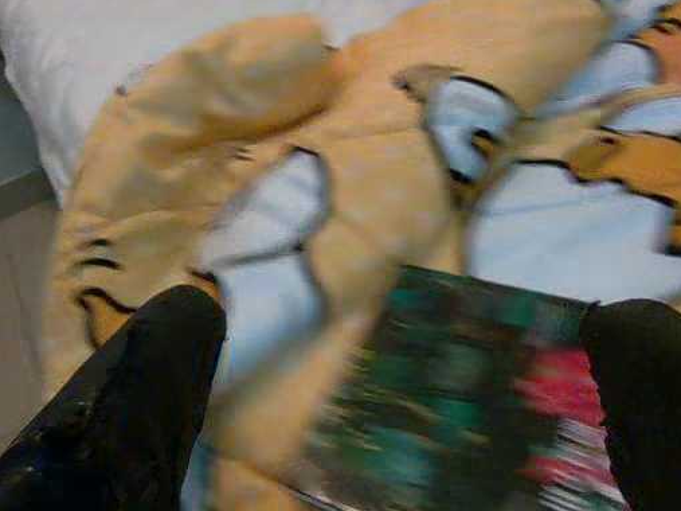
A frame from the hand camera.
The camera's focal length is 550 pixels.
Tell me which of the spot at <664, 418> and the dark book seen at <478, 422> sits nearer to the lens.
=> The spot at <664, 418>.
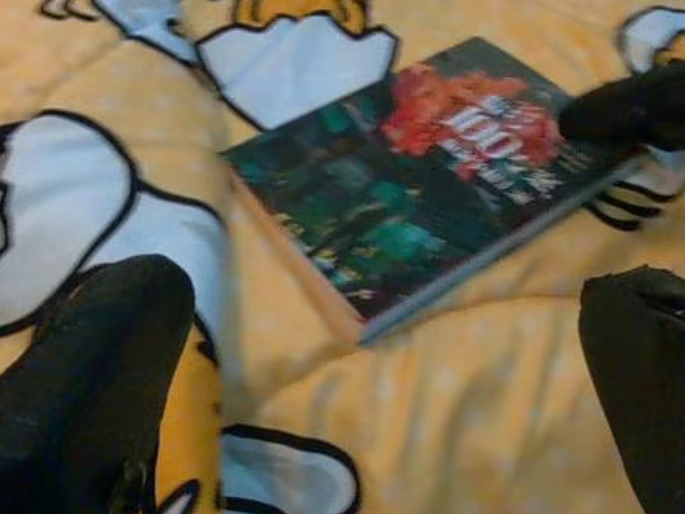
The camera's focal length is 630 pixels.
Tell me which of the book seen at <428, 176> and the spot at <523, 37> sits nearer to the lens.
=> The book seen at <428, 176>.
